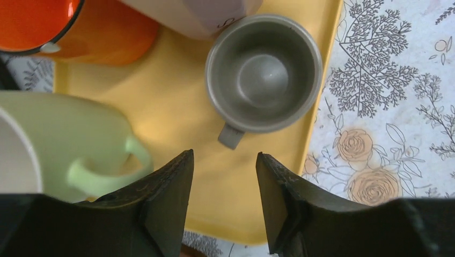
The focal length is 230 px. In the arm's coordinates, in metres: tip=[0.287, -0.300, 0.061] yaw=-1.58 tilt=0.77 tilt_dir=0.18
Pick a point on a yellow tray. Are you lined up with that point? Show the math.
Yellow tray: at (154, 88)
Spot straight below the gripper: (236, 146)
Gap right in the image ≈ -0.071 m
Gap up in the image ≈ 0.049 m
Image right, in the arm's axes = (cos(yaw), sin(yaw)) = (cos(-1.58), sin(-1.58)) = (-0.009, -1.000)
Image up, in the arm's axes = (-sin(yaw), cos(yaw)) = (1.000, -0.009)
Move = gap right * image right + gap up * image up = -0.071 * (-0.009, -1.000) + 0.049 * (1.000, -0.009) = (0.050, 0.071) m
Target = tip + move = (0.287, -0.300) + (0.050, 0.071) = (0.337, -0.229) m
Distance to move = sqrt(0.050^2 + 0.071^2) = 0.087 m
Lined up (within 0.02 m)? 0.087 >= 0.02, so no
